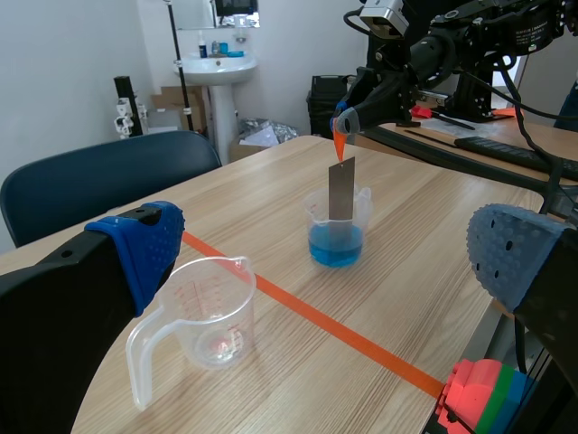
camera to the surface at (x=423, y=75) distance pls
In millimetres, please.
Approx. 400mm

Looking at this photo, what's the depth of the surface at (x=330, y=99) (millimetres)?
Approx. 2320mm

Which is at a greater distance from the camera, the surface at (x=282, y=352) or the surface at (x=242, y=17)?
The surface at (x=242, y=17)

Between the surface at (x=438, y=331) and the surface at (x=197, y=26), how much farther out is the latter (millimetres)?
Approx. 1832mm

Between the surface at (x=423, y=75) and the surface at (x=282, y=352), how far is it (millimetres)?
Approx. 344mm

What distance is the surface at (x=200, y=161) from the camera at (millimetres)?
Approx. 816mm

